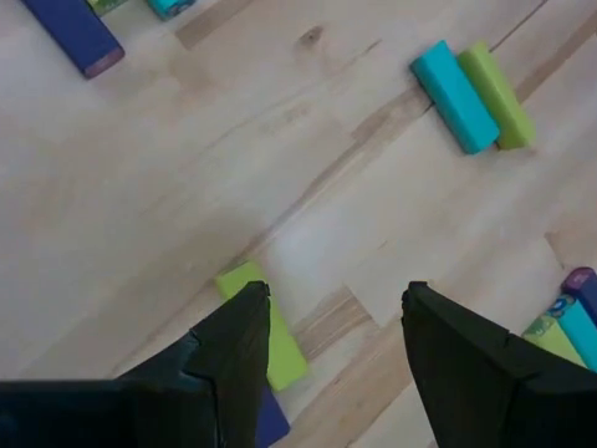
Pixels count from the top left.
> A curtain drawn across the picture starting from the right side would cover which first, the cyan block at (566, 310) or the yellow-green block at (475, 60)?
the cyan block
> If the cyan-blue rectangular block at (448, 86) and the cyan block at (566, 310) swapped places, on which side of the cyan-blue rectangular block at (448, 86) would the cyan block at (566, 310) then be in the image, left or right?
left
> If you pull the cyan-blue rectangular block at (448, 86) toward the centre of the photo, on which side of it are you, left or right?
left
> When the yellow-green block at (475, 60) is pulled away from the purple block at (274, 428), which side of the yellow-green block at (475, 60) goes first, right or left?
right
